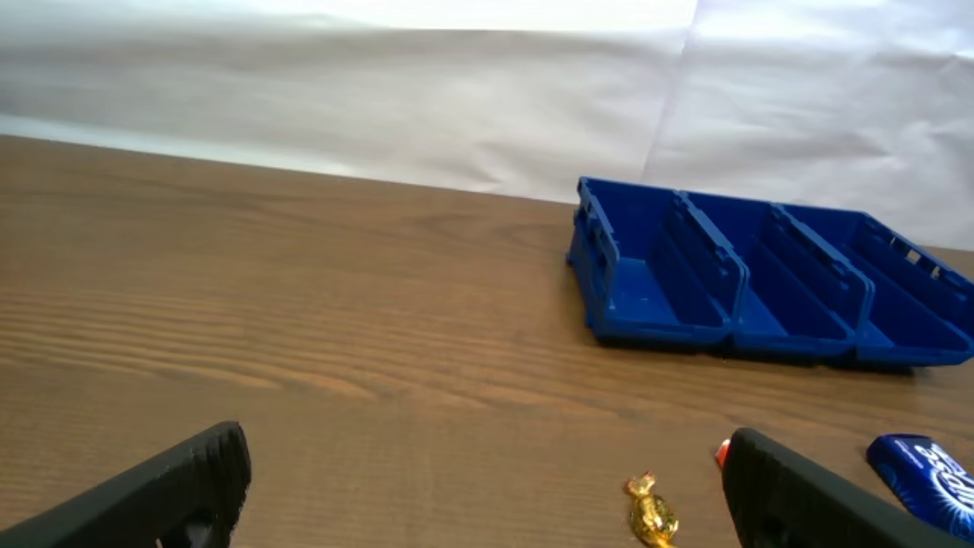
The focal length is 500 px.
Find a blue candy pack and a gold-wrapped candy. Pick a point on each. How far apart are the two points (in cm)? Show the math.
Blue candy pack: at (932, 484), depth ≈ 28.3 cm
Gold-wrapped candy: at (655, 522), depth ≈ 25.8 cm
Offset across the image ≈ 16.9 cm
Depth offset = 28.3 - 25.8 = 2.5 cm
Distance = sqrt(offset across the image^2 + depth offset^2) = sqrt(16.9^2 + 2.5^2) = 17.1 cm
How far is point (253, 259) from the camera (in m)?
0.426
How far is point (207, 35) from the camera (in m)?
0.517
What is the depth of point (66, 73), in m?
0.540
